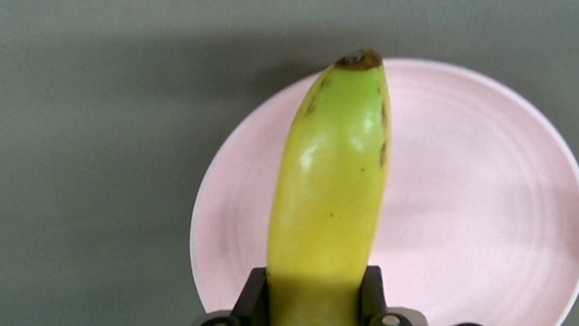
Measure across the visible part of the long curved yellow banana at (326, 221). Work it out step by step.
Actual size ≈ 3.4 cm
Opposite edges: (272, 214), (375, 229)
Size in pixels = √((375 − 272)² + (229 − 214)²) = 104 px
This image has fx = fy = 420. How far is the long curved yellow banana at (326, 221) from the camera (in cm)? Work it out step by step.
Depth = focal length × actual size ÷ size in pixels = 420 × 3.4 ÷ 104 = 13.7 cm
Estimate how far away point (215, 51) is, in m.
0.20
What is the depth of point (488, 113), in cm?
19.7
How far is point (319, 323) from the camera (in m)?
0.14
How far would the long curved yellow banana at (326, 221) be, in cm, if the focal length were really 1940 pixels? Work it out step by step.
Depth = focal length × actual size ÷ size in pixels = 1940 × 3.4 ÷ 104 = 63.4 cm
